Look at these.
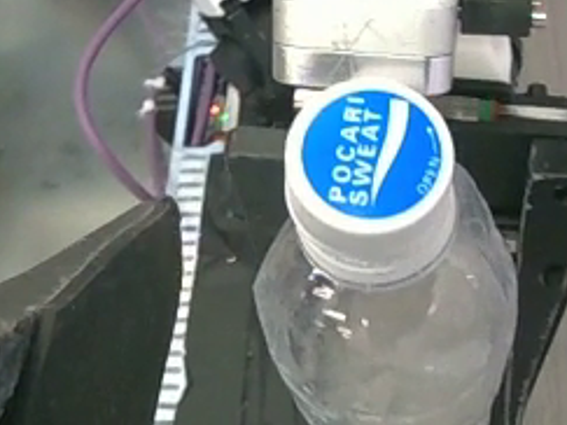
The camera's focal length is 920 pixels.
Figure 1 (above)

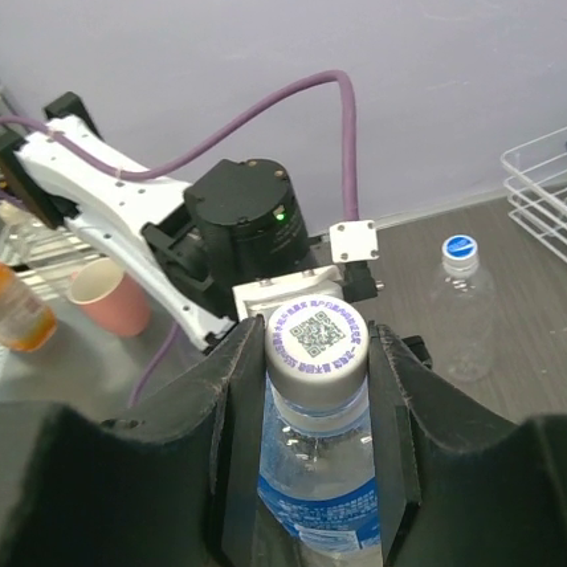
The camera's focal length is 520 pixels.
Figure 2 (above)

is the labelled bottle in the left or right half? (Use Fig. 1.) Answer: right
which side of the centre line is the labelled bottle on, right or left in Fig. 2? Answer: right
